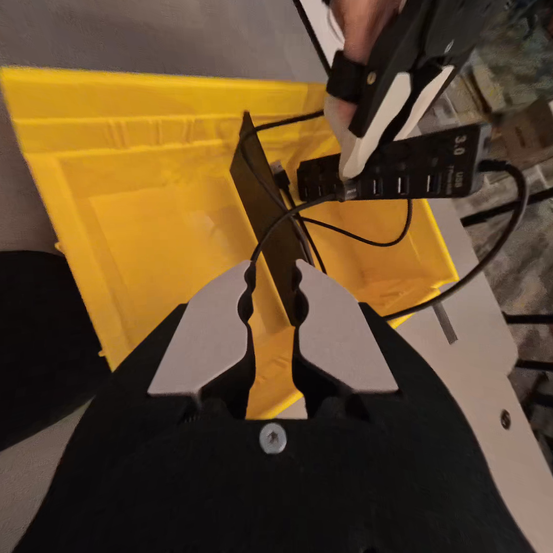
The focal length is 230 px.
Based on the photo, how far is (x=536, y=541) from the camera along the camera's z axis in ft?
1.364

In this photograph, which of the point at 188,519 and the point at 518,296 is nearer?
the point at 188,519

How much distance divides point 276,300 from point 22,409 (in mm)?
204

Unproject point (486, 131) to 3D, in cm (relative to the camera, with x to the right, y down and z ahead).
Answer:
(13.3, -9.2, 14.7)

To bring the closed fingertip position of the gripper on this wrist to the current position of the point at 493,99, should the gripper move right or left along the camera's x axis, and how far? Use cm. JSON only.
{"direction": "right", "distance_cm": 217.3}

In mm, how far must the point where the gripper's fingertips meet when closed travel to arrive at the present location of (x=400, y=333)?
268

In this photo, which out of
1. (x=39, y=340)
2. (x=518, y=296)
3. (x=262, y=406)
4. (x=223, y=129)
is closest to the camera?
(x=262, y=406)

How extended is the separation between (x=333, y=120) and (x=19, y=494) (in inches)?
13.97

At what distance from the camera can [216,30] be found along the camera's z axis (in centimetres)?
29.1

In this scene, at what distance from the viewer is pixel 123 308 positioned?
0.173 m

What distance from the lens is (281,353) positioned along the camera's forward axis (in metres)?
0.194

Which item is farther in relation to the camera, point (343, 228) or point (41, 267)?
point (343, 228)

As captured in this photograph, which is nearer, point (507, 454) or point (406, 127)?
point (406, 127)

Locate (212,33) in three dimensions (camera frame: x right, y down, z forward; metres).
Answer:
(-0.079, -0.302, 0.289)

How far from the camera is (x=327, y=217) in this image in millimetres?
304

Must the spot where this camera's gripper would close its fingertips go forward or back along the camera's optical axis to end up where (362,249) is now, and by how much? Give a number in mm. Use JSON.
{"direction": "forward", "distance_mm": 156}

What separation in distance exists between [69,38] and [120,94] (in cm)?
17.7

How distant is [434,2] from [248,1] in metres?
0.343

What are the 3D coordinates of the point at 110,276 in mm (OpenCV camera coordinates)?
(-122, 0, 170)

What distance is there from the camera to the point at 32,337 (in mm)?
158

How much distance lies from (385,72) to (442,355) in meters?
0.377

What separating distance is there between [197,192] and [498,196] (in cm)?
290.0

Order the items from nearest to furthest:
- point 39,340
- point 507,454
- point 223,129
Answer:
point 39,340 < point 223,129 < point 507,454

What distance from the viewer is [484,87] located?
228.4 centimetres

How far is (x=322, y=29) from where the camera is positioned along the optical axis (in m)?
0.370

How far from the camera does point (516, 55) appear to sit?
10.233ft

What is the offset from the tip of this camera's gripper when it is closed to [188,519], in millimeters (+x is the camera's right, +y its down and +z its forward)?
(-14, 48, -105)
